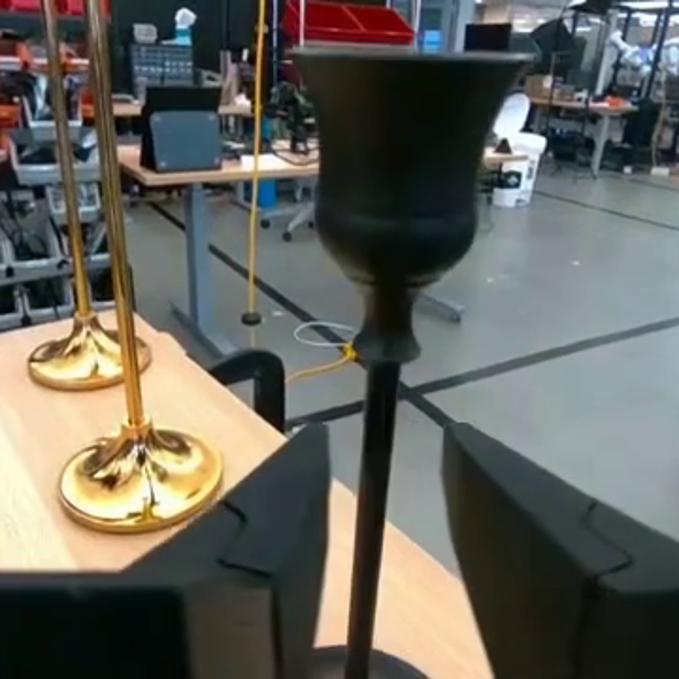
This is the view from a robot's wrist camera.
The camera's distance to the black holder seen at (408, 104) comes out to 7.7 cm.
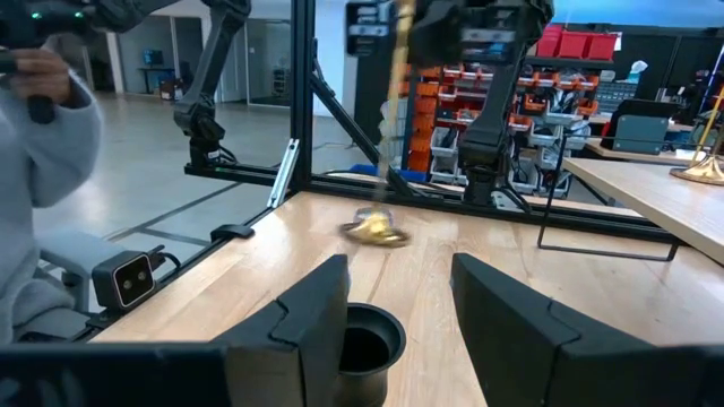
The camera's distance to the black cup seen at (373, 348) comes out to 12.2 cm.
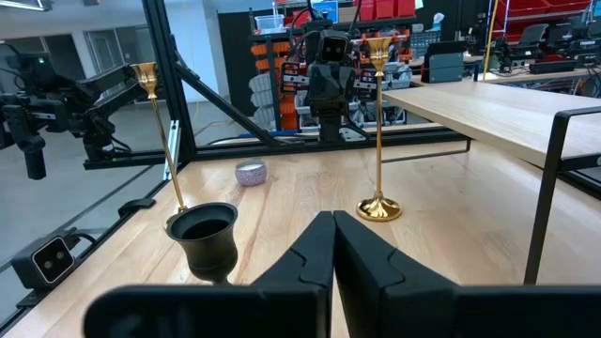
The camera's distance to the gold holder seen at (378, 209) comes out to 44.5 cm.
